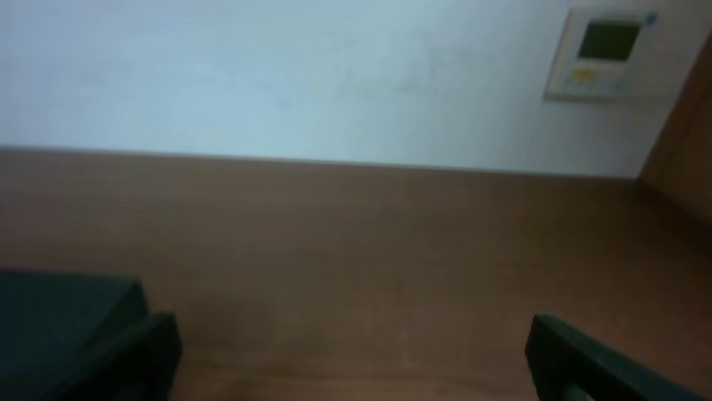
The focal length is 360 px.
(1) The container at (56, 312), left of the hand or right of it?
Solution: left
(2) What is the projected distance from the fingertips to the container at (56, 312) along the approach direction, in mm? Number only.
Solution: 87
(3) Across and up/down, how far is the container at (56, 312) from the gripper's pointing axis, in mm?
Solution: 171 left, 73 down
